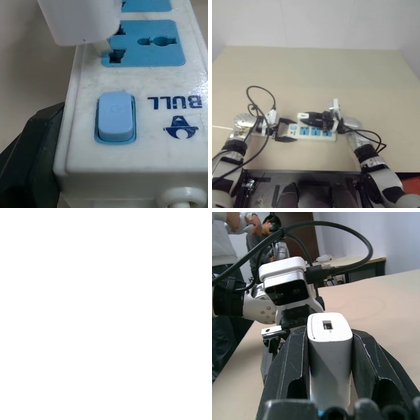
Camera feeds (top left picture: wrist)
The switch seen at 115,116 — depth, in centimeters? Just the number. 8.1
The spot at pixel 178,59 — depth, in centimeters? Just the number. 10.1
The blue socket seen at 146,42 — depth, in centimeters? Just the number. 11.3
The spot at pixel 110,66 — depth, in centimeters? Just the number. 10.1
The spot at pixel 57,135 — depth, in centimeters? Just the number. 8.4
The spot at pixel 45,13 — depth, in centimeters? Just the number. 7.9
